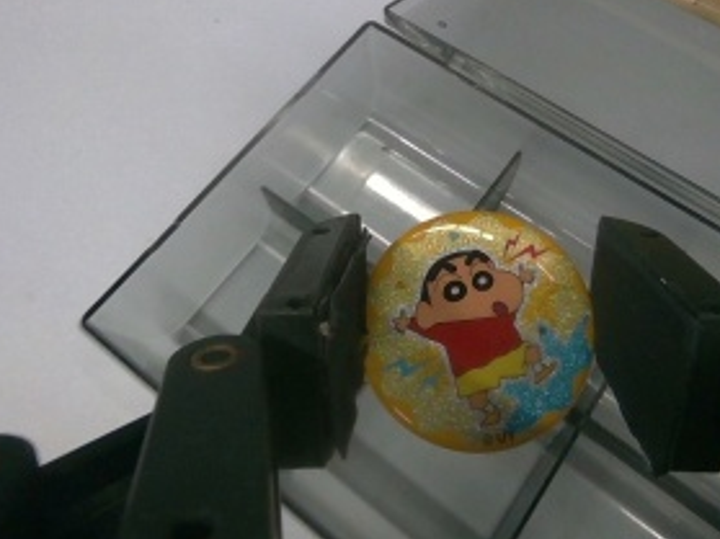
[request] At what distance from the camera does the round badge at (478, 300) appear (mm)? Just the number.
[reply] 87
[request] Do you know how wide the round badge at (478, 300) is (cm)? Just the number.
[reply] 3.4
